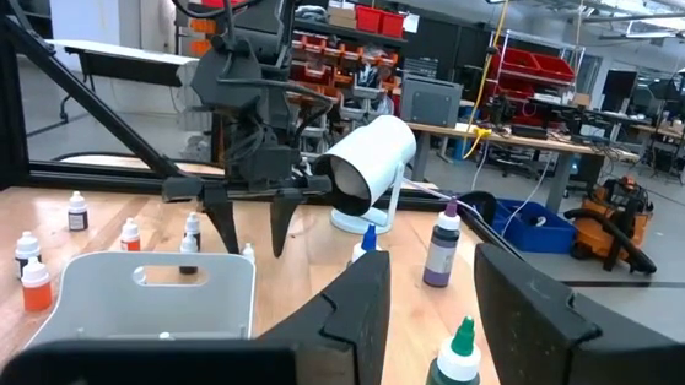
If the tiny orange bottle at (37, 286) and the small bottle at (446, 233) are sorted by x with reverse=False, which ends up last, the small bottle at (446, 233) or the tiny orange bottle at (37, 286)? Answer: the small bottle
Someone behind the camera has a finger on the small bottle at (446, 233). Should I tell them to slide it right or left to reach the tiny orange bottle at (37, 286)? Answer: left
